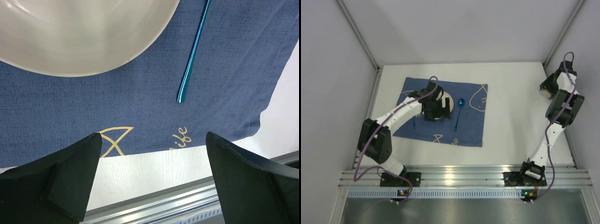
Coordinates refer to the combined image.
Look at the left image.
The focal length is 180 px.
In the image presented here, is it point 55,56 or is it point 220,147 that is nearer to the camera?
point 220,147

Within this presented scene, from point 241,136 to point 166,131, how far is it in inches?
5.56

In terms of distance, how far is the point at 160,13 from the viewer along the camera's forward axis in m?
0.166

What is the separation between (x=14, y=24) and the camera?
5.81 inches

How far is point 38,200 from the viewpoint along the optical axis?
69 mm

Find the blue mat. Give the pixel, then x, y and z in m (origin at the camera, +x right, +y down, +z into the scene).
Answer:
(140, 107), at (-0.015, -0.005, 0.232)

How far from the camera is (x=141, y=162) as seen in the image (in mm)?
287

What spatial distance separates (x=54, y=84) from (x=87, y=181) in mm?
118

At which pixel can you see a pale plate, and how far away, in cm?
(80, 32), 16.6 cm

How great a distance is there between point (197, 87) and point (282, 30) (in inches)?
5.05

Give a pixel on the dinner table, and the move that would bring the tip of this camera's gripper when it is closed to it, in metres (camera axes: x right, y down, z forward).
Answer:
[154,170], offset (0.003, 0.079, 0.156)

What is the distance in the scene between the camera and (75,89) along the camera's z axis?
7.72 inches

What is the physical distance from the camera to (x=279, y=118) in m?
0.329

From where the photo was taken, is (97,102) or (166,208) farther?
(166,208)

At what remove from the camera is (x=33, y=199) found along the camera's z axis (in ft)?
0.218

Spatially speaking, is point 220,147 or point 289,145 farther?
point 289,145

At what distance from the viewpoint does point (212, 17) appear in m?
0.197

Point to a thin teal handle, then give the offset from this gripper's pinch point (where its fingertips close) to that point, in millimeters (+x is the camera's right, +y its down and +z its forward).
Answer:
(192, 56), offset (47, -85, 66)

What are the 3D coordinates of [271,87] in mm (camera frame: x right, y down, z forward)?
(183, -37, 277)

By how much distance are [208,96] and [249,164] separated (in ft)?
0.590

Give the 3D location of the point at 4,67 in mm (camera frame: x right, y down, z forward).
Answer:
(-136, -42, 166)
